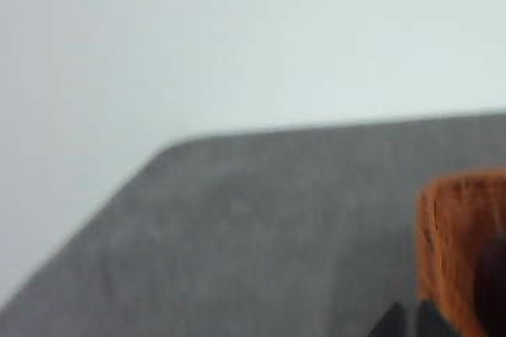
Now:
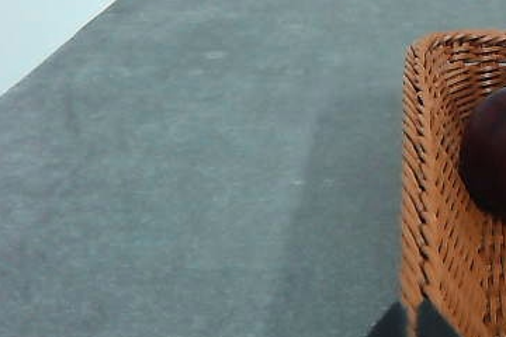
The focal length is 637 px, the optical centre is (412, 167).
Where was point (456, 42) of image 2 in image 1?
[463, 186]
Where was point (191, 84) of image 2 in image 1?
[218, 239]
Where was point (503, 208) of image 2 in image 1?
out of view
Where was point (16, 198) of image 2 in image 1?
out of view
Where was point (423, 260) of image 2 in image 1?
out of view
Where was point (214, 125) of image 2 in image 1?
[240, 279]
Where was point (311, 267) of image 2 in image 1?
out of view
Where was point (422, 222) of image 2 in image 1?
out of view
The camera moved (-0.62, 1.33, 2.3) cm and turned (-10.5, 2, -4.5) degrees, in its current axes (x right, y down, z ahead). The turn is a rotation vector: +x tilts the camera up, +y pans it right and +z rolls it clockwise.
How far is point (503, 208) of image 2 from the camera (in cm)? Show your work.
In image 1: out of view, so can't triangulate
Depth ~ 31.4 cm
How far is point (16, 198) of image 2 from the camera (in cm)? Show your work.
In image 1: out of view, so can't triangulate
Depth ~ 35.1 cm
